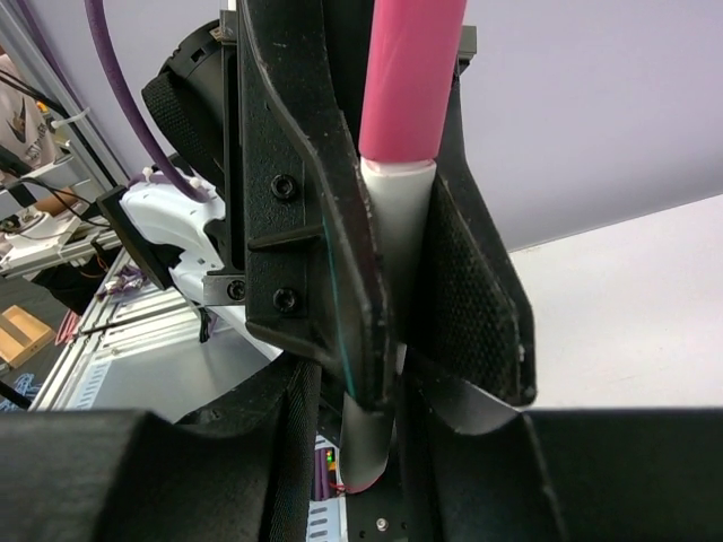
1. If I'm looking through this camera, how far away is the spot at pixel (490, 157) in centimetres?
62.4 centimeters
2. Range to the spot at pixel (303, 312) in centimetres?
11.2 centimeters
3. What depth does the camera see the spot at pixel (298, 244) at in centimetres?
10.8 centimeters
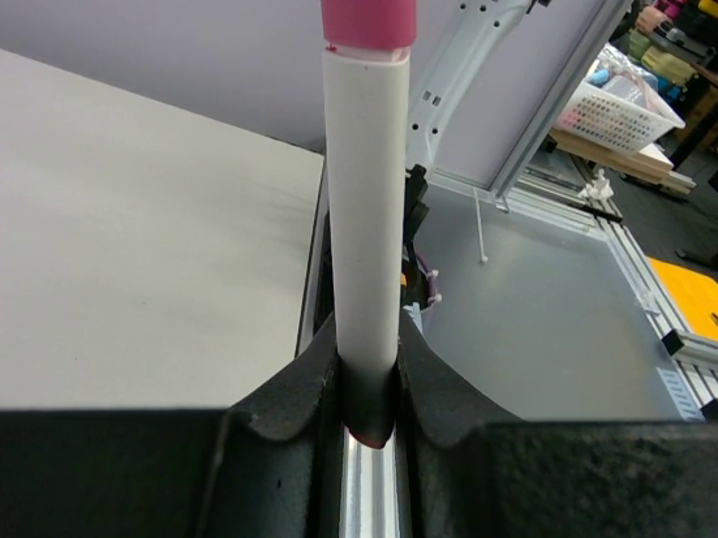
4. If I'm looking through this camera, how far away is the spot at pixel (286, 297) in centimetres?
51.9 centimeters
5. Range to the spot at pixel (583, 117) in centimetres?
93.6 centimeters
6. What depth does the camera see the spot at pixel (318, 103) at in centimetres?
76.8 centimeters
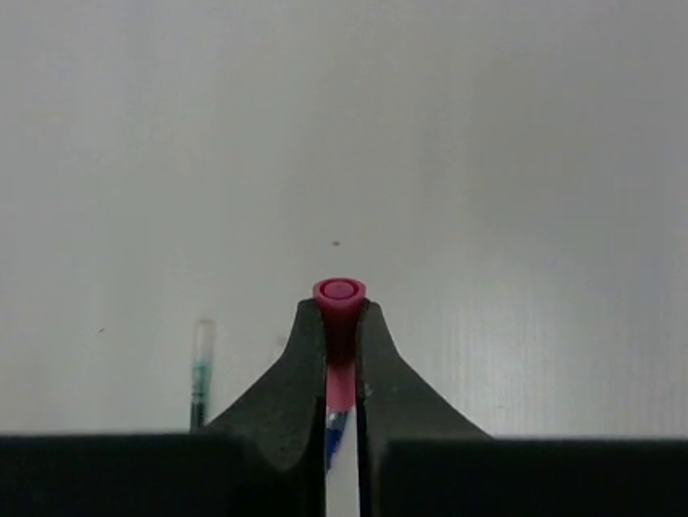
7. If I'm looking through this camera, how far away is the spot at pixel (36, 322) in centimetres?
56.7 centimeters
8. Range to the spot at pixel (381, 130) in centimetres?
38.2 centimeters
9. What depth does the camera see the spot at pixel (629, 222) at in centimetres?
30.6 centimeters
